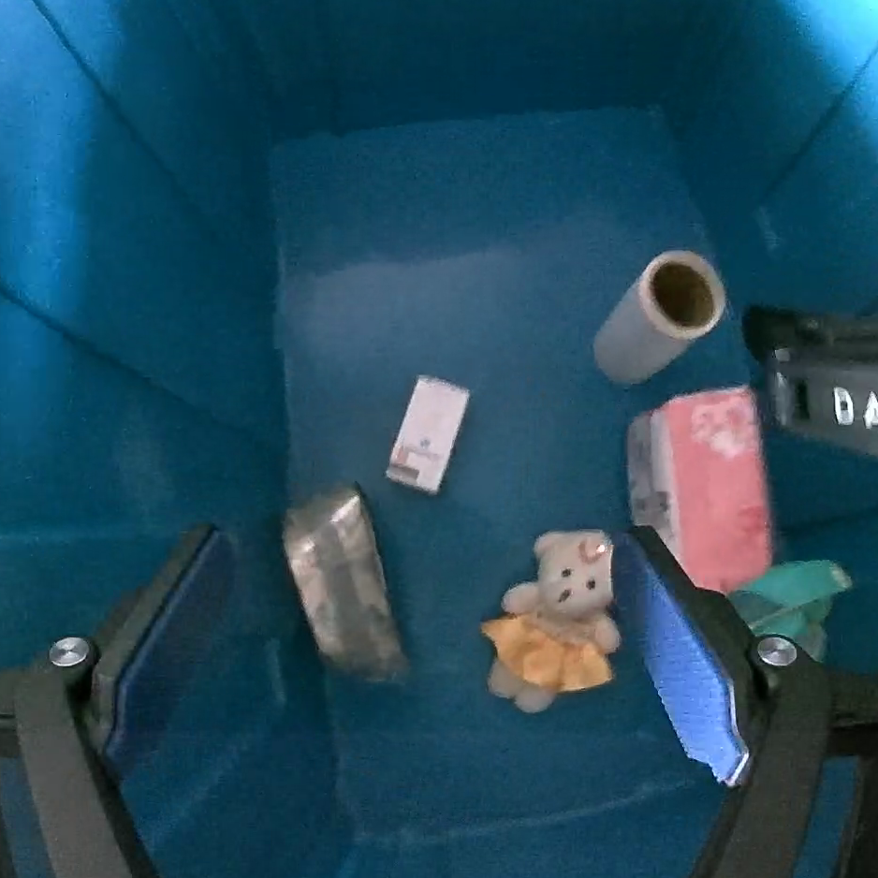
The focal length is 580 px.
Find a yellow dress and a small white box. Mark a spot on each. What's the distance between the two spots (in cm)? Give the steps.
Yellow dress: pixel (558, 621), depth ≈ 29.7 cm
Small white box: pixel (429, 434), depth ≈ 32.6 cm
Gap in the image plane ≈ 12.7 cm
Depth gap = 32.6 - 29.7 = 2.9 cm
Total distance = √(gap in the image plane² + depth gap²) = √(12.7² + 2.9²) = 13.0 cm
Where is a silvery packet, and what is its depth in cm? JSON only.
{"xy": [344, 593], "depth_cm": 27.8}
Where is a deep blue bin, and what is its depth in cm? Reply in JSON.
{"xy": [80, 261], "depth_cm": 17.0}
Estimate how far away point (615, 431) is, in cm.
34.8
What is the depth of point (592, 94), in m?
0.397
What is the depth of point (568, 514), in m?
0.336
